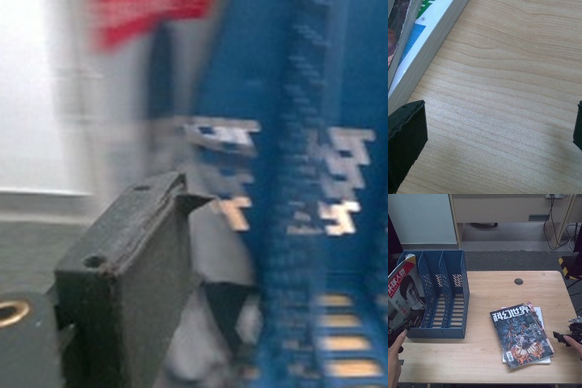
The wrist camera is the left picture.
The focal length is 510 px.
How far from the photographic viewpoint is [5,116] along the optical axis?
5.111ft

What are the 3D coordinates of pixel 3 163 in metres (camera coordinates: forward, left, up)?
(1.625, 0.543, 0.092)

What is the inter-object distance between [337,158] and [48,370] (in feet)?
1.033

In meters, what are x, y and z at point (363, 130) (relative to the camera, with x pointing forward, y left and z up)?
(0.339, -0.118, 0.044)

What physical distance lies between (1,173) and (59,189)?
0.167m

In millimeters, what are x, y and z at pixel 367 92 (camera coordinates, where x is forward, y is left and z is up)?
(328, -117, 69)

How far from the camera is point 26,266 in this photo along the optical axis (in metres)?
1.473

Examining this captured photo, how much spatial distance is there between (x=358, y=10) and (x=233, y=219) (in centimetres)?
16.4

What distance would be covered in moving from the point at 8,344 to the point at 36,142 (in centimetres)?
159.7

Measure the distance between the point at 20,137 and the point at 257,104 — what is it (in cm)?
136.6

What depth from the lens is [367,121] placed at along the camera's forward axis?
33.6cm

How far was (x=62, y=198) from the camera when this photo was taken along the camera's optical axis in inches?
65.87

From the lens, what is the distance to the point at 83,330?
0.074 m

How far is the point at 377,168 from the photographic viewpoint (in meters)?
0.351

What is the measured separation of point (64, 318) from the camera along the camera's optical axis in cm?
7.4

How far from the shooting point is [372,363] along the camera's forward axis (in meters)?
0.326

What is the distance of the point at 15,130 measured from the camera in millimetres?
1575
